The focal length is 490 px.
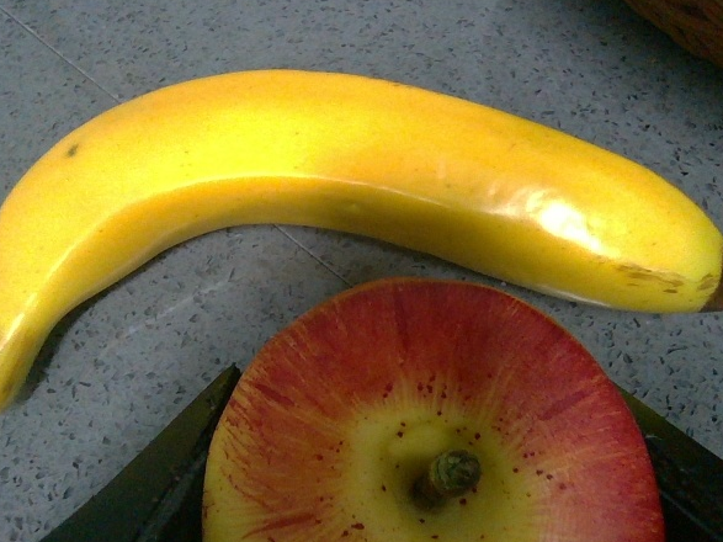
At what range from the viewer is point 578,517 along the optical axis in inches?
2.41

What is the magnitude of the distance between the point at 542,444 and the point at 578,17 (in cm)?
17.1

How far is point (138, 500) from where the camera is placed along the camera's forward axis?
61 mm

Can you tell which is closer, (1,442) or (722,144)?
(1,442)

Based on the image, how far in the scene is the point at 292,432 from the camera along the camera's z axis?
0.212 feet

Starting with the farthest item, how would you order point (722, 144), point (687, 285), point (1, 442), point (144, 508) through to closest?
point (722, 144) → point (1, 442) → point (687, 285) → point (144, 508)

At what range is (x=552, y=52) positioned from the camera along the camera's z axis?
17.2 centimetres

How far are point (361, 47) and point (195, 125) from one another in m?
0.084

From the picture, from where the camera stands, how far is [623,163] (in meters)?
0.114

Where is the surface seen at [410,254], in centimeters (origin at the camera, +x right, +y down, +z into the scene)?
(1.4, -0.5, 14.2)

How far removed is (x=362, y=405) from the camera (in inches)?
2.61

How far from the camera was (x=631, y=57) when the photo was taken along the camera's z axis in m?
0.169

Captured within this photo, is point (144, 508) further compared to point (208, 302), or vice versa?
point (208, 302)

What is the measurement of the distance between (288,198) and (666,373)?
10.7 centimetres

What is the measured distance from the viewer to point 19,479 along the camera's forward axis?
12.6 cm

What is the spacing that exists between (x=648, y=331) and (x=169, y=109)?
0.139 meters

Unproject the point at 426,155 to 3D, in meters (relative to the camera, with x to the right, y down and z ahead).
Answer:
(0.015, -0.027, 0.113)

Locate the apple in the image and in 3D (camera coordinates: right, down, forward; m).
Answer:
[441, 435], at (0.011, 0.022, 0.065)
